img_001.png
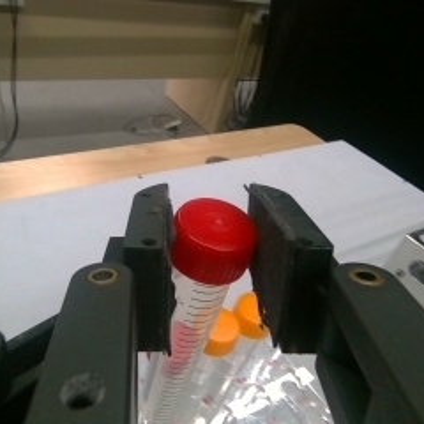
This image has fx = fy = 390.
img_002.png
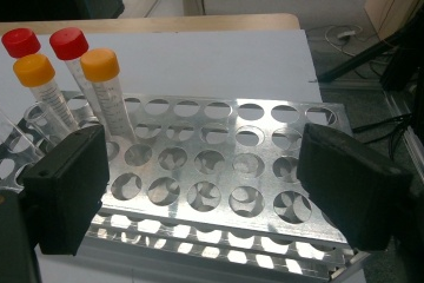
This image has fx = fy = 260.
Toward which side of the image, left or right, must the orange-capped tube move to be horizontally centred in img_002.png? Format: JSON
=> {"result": "right"}
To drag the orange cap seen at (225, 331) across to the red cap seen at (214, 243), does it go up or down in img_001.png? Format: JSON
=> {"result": "up"}
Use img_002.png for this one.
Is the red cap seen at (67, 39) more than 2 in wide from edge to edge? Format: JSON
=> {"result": false}
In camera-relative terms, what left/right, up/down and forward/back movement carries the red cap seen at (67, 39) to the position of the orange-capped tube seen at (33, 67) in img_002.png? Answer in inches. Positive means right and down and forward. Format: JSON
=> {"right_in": -0.7, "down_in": 0.7, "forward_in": -0.1}
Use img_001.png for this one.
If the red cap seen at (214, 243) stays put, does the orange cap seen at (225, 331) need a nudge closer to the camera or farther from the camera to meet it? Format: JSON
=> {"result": "closer"}
